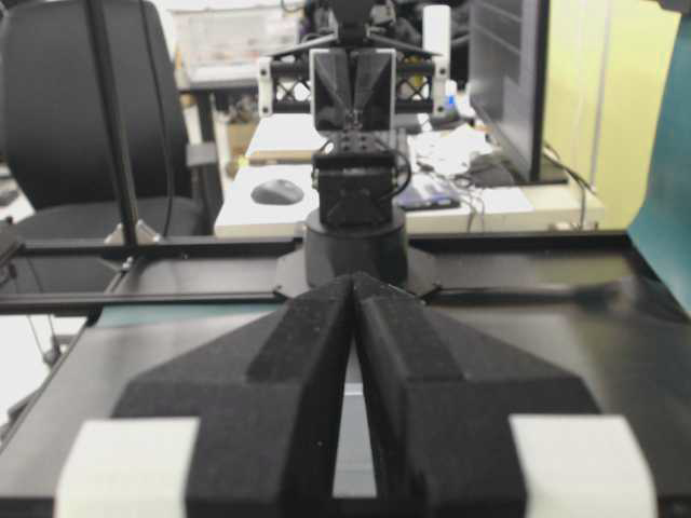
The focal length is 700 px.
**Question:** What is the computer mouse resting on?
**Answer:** The white desk

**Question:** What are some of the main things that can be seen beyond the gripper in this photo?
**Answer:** Chair, desk, computer mouse, monitor, robot arm

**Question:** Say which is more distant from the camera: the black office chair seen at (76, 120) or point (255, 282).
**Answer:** The black office chair seen at (76, 120)

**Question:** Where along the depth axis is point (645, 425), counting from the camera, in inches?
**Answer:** 21.2 inches

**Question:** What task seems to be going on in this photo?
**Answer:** No clear task is visible; the gripper is over a mostly bare dark table, not clearly holding anything.

